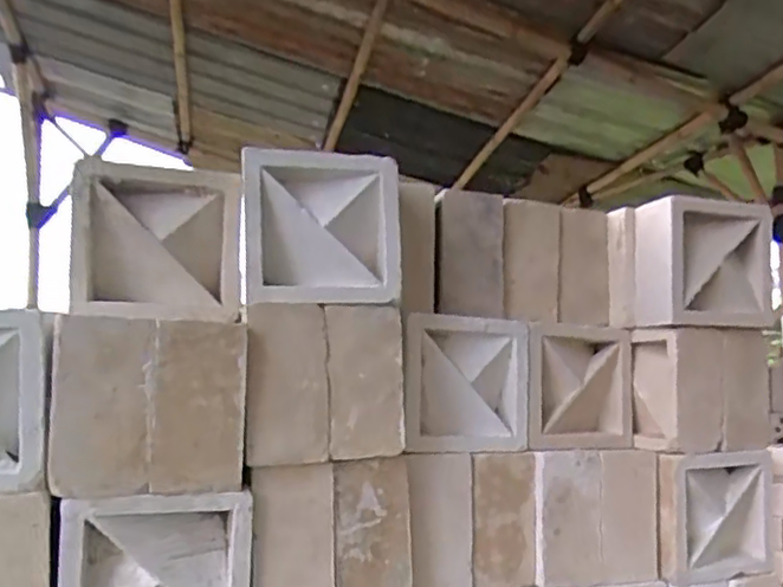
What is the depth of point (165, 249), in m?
0.820
